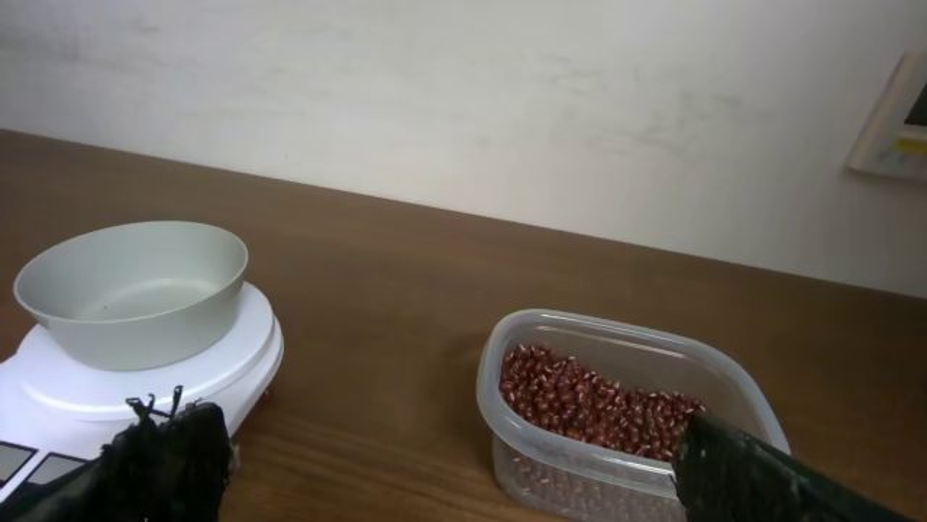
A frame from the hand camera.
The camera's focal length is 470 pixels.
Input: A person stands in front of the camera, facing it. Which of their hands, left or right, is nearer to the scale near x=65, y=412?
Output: right
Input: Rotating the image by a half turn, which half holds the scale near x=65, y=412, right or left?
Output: right
